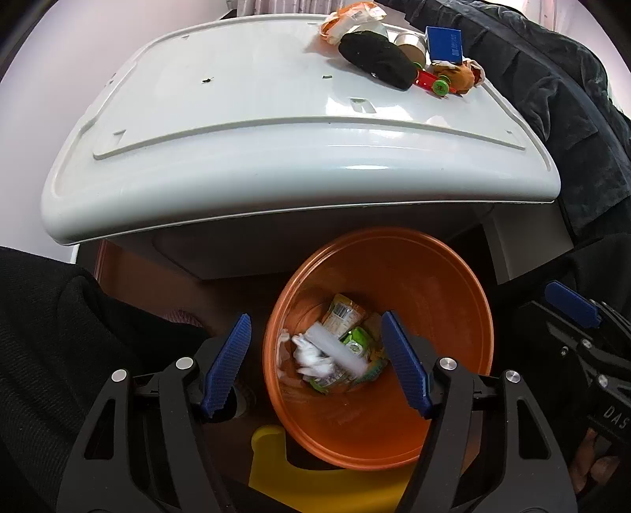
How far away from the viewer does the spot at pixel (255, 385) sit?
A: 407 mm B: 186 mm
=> A
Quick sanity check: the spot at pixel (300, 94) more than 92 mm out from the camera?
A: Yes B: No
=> A
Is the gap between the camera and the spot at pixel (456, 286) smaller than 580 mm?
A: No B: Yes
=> B
